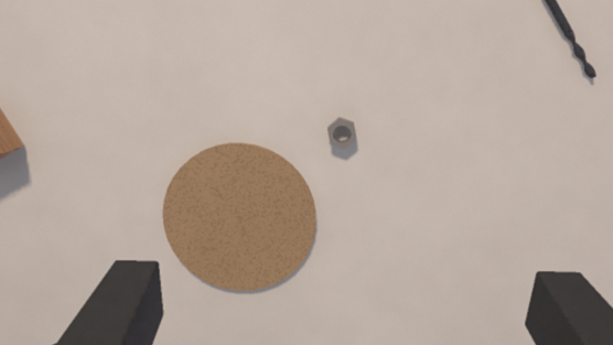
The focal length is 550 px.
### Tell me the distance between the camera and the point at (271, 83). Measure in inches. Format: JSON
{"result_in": 13.0}

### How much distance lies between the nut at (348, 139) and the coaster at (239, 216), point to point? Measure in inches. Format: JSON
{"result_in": 3.3}

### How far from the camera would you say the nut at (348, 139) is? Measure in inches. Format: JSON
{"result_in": 13.0}

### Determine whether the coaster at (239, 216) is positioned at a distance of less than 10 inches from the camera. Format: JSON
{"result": false}

